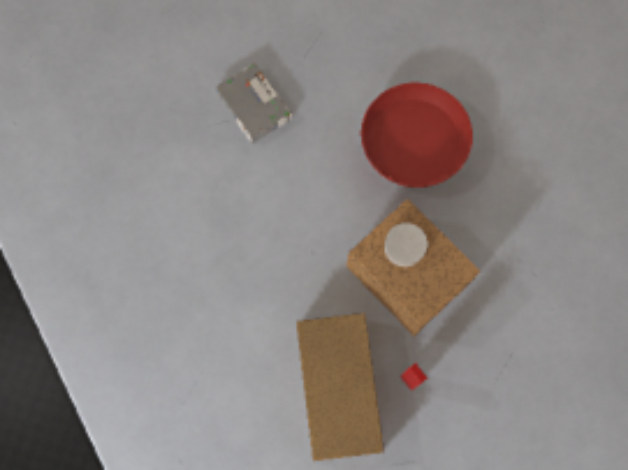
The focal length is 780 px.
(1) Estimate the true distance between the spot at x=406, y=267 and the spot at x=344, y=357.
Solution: 7.7cm
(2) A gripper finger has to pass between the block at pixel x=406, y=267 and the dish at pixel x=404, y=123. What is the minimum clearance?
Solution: 1.8cm
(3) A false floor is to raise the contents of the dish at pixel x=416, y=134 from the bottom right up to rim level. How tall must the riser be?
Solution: 1.4cm
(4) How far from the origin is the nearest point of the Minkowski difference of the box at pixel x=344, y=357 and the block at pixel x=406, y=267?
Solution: 1.9cm
